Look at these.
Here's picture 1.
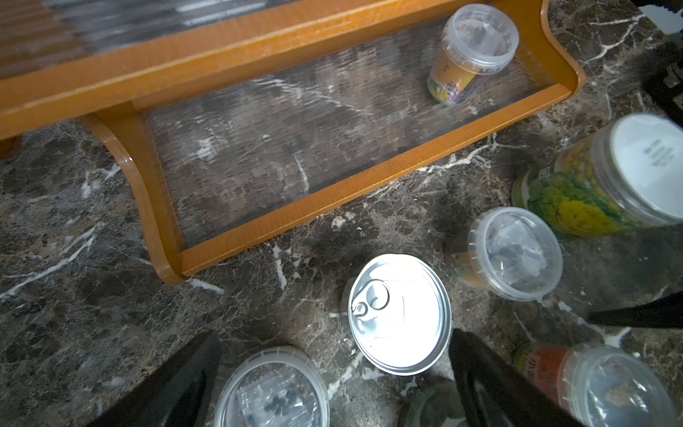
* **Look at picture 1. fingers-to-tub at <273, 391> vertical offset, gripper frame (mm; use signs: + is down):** 77
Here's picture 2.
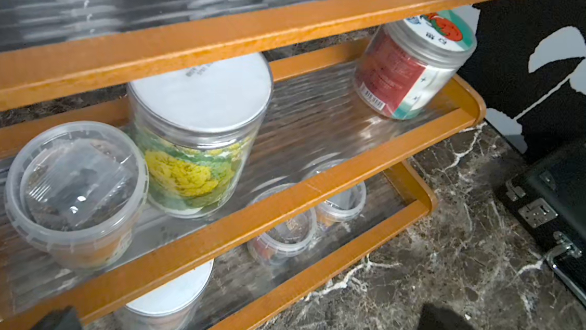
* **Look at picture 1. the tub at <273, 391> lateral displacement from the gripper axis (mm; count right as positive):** -39
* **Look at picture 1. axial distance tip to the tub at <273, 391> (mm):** 23
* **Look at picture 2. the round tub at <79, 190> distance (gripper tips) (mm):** 128
